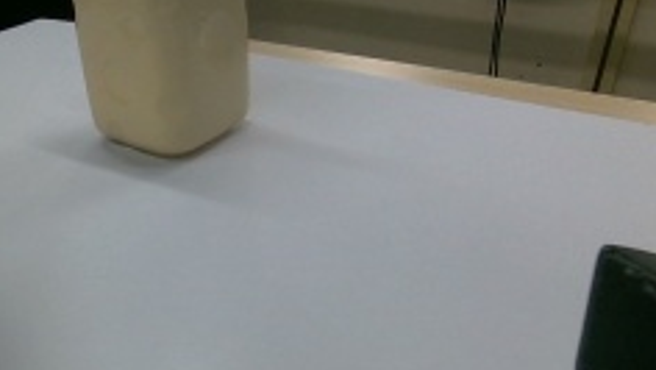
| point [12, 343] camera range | 8.4 in. |
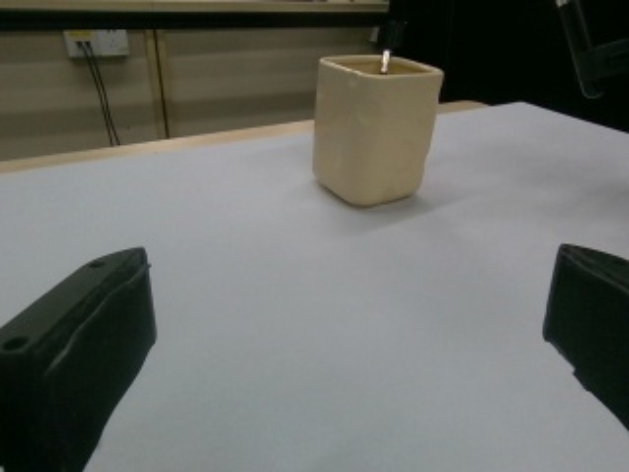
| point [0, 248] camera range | 11.3 in. |
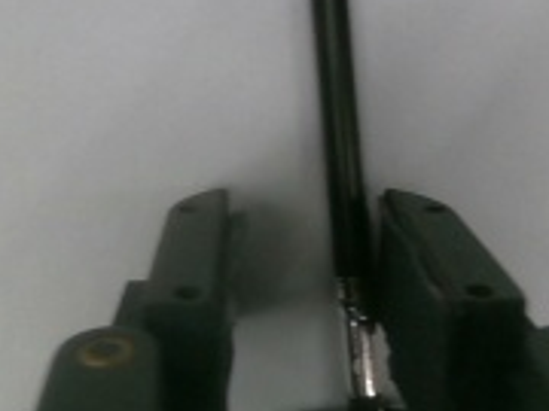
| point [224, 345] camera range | 2.8 in. |
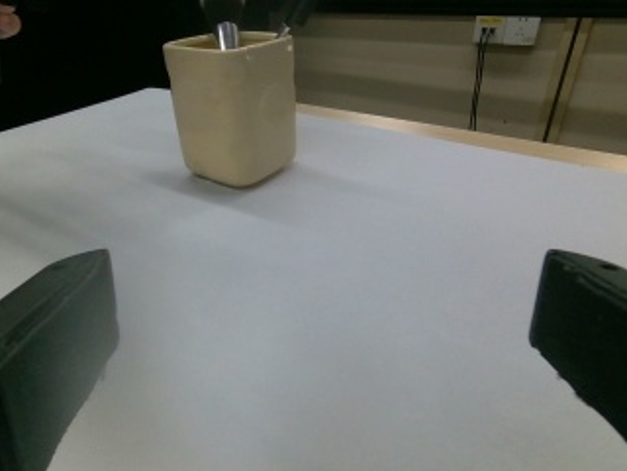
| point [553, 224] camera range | 11.6 in. |
